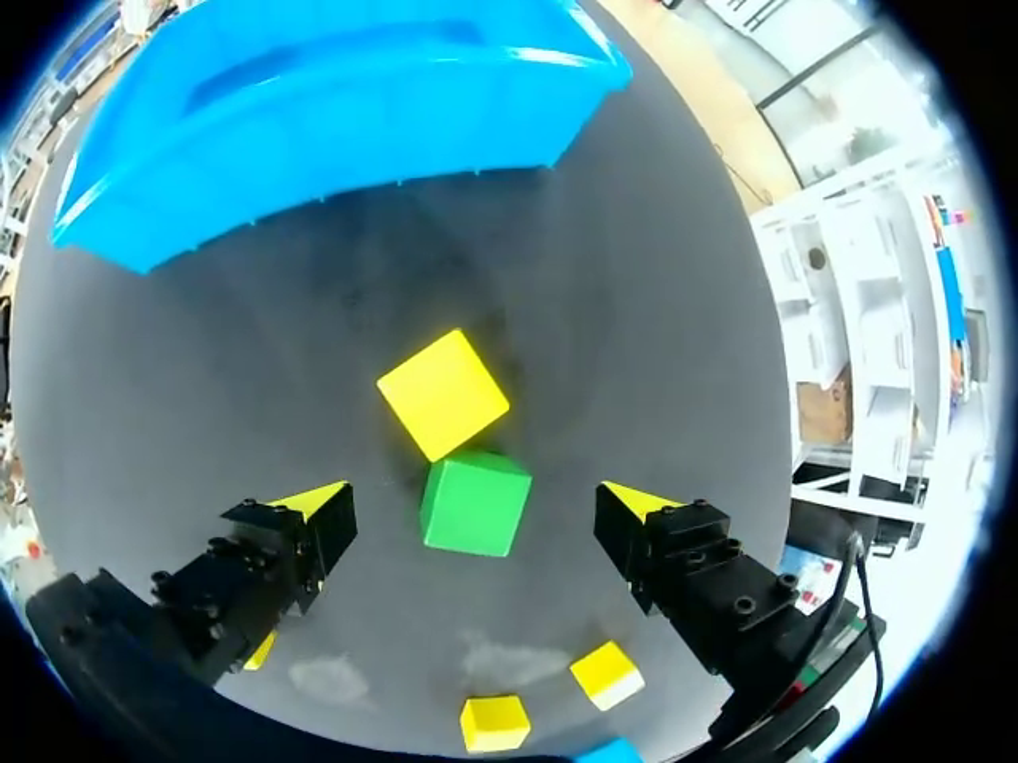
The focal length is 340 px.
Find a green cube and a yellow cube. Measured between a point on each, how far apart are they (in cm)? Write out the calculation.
Green cube: pixel (474, 493), depth ~ 9.8 cm
Yellow cube: pixel (442, 393), depth ~ 9.7 cm
Offset across the image ~ 3.2 cm
Depth offset = 9.8 - 9.7 = 0.1 cm
Distance = sqrt(offset across the image**2 + depth offset**2) = sqrt(3.2**2 + 0.1**2) = 3.2 cm
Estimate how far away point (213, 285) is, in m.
0.107
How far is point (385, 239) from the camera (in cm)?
12.3
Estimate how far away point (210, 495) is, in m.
0.103
